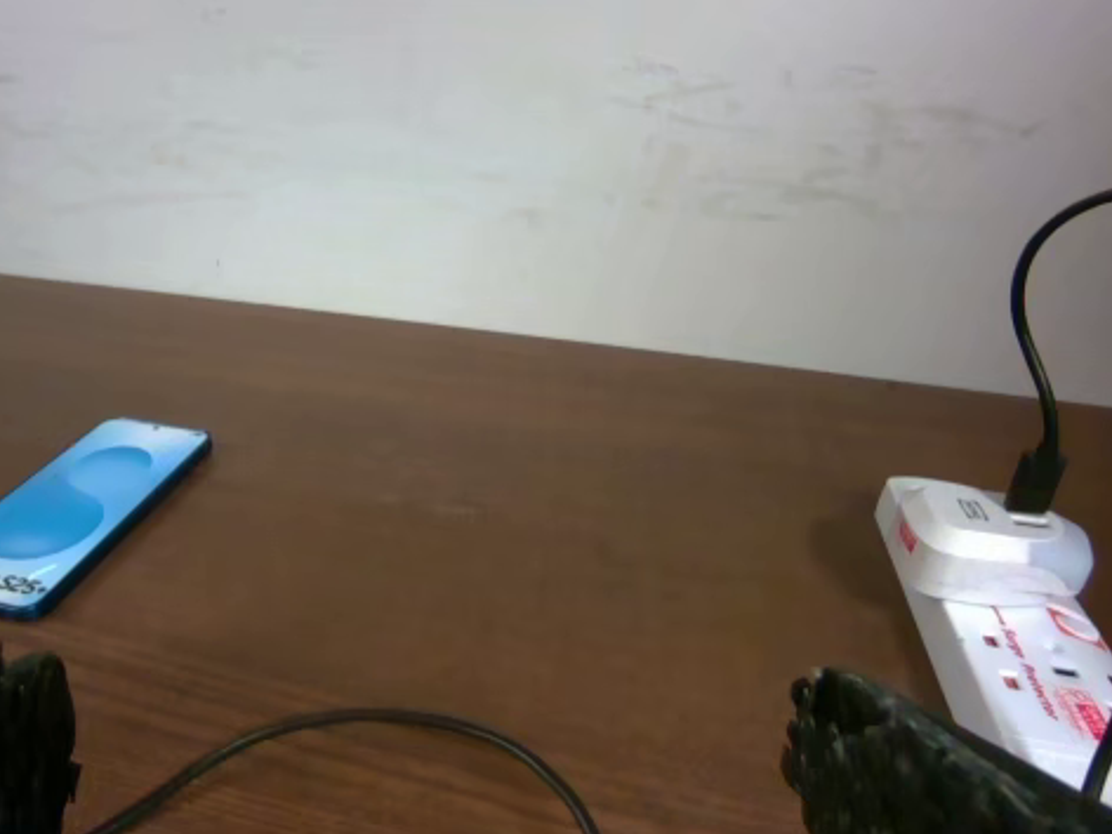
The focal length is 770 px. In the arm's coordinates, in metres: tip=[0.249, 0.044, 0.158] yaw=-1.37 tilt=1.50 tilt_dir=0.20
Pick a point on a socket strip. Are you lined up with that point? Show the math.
Socket strip: at (1018, 632)
Where the gripper would land if lowered straight down: below the image
Offset right in the image ≈ 0.237 m
Offset up in the image ≈ 0.163 m
Image right, in the arm's axes = (cos(yaw), sin(yaw)) = (cos(-1.37), sin(-1.37)) = (0.199, -0.980)
Image up, in the arm's axes = (-sin(yaw), cos(yaw)) = (0.980, 0.199)
Move = offset right * image right + offset up * image up = 0.237 * (0.199, -0.980) + 0.163 * (0.980, 0.199) = (0.207, -0.200) m
Target = tip + move = (0.249, 0.044) + (0.207, -0.200) = (0.456, -0.156) m
Distance to move = sqrt(0.207^2 + (-0.200)^2) = 0.288 m
Lined up (within 0.02 m)? 0.288 >= 0.02, so no
